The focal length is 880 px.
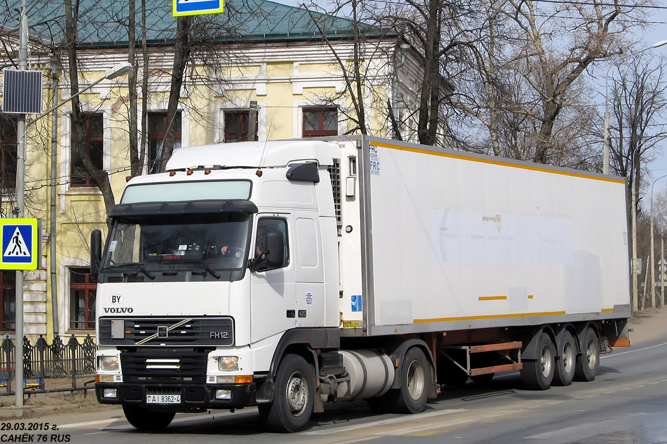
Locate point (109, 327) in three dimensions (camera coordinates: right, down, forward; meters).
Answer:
(-2.69, 1.27, 10.53)

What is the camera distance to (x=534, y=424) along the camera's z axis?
453 inches

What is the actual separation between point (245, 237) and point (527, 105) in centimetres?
2044

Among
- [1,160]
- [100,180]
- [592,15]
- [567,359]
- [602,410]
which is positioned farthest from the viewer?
[592,15]

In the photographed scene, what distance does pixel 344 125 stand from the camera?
25.0 metres

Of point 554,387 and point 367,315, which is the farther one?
point 554,387

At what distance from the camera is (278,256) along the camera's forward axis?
10.4 metres

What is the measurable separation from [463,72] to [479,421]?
12.2 metres

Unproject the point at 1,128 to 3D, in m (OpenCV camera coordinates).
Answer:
(-8.72, -2.46, 23.05)

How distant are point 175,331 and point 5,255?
4658mm

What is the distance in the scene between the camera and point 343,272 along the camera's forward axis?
11.8 m

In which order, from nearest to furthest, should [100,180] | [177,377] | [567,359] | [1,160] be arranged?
1. [177,377]
2. [567,359]
3. [100,180]
4. [1,160]

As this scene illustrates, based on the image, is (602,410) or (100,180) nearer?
(602,410)

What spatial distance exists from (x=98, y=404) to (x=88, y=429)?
3452 mm

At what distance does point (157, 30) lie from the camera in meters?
26.1

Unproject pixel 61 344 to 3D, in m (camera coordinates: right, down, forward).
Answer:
(-5.84, 2.65, 18.84)

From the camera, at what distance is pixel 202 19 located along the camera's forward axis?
68.1 ft

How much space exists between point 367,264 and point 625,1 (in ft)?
81.2

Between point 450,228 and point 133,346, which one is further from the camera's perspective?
point 450,228

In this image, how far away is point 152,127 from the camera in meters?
25.4

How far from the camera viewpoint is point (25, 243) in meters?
13.5

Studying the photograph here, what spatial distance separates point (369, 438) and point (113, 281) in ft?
11.7

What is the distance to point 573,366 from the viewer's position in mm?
17312
